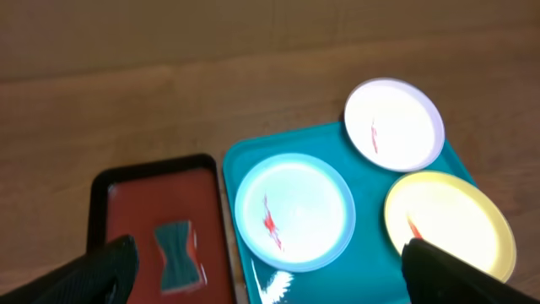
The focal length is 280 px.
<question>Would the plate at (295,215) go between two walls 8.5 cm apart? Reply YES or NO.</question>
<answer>NO</answer>
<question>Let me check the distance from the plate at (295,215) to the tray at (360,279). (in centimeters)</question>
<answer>Roughly 13.1 cm in a straight line.</answer>
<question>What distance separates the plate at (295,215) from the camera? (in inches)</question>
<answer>Somewhere near 17.2 in.</answer>
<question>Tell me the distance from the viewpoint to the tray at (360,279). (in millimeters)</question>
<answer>The depth is 400 mm.</answer>
